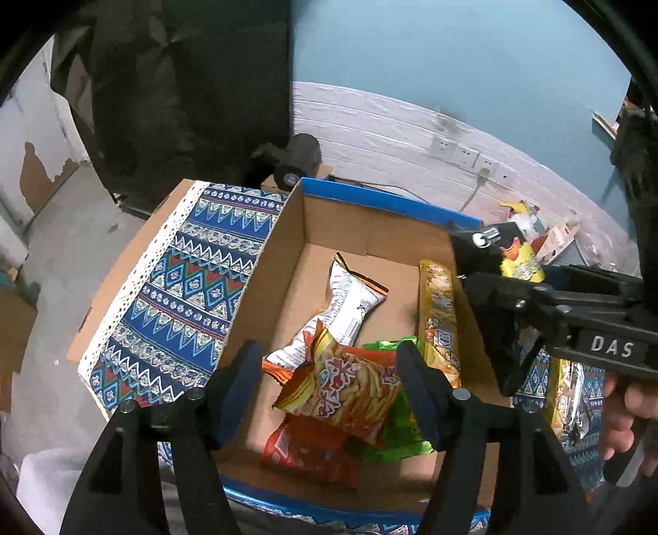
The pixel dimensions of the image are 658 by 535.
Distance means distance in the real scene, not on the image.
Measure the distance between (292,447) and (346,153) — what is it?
36.24 inches

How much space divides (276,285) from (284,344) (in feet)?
0.227

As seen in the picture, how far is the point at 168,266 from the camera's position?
322 mm

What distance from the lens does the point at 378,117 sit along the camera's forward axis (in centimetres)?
70.7

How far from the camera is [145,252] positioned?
0.324m

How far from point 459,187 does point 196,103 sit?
0.877m

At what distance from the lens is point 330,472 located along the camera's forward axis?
182 millimetres

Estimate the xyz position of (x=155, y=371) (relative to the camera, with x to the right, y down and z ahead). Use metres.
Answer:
(-0.203, 0.111, 0.233)

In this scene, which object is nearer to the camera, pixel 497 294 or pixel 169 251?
pixel 497 294

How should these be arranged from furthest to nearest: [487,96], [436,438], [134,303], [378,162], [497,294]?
1. [378,162]
2. [487,96]
3. [134,303]
4. [497,294]
5. [436,438]

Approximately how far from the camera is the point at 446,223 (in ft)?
0.886

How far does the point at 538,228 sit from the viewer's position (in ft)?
2.109

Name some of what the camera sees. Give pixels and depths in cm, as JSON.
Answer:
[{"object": "green bag", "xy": [402, 436], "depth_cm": 18.6}, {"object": "white bag", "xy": [349, 305], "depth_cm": 25.0}, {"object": "cardboard box", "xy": [287, 254], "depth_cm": 28.5}, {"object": "yellow pack", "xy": [437, 317], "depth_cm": 24.1}]

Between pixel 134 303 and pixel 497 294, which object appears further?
pixel 134 303

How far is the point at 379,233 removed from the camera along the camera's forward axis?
314 mm

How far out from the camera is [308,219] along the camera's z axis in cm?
32.3

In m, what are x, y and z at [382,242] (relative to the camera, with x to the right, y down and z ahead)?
(0.073, -0.047, 0.326)

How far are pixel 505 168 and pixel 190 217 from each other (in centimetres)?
94.6
